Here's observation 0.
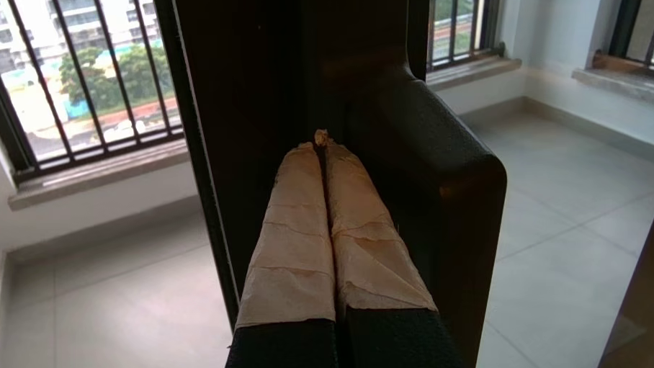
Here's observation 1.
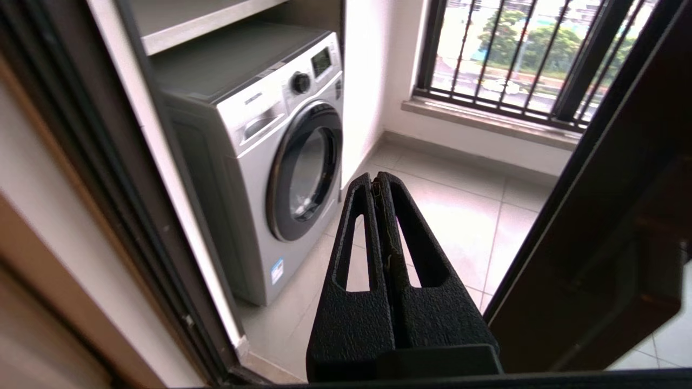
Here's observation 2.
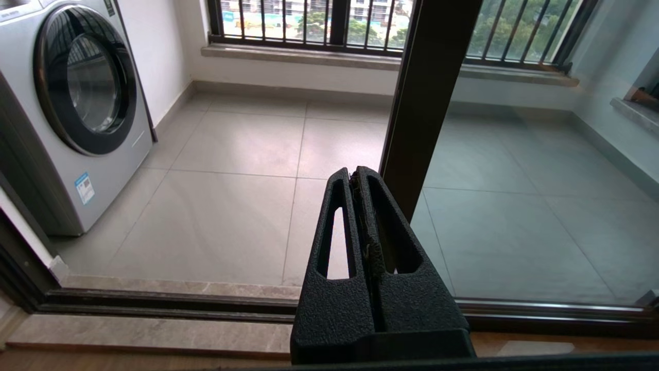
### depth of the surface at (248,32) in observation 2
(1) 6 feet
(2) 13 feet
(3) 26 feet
1

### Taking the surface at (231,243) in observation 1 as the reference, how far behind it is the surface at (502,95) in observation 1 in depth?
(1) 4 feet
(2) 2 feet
2

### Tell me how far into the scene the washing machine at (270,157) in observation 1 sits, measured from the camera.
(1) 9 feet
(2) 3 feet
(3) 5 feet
2

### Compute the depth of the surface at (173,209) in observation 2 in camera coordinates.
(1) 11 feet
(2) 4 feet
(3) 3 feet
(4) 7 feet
2

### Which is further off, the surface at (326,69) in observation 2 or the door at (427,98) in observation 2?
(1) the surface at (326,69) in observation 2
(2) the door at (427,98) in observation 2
1

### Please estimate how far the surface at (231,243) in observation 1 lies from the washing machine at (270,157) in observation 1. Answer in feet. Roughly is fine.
1 foot.

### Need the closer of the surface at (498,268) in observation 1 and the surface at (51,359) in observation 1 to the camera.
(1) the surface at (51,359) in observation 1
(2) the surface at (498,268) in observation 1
1

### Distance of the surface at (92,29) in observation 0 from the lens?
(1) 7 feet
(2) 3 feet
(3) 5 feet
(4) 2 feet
3

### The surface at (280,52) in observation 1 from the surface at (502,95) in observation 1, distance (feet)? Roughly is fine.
4 feet.

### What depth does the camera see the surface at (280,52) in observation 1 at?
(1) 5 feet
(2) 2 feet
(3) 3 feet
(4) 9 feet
3

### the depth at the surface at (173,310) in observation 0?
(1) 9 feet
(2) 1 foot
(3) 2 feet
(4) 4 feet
4

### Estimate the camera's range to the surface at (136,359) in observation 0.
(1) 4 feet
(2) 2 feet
1

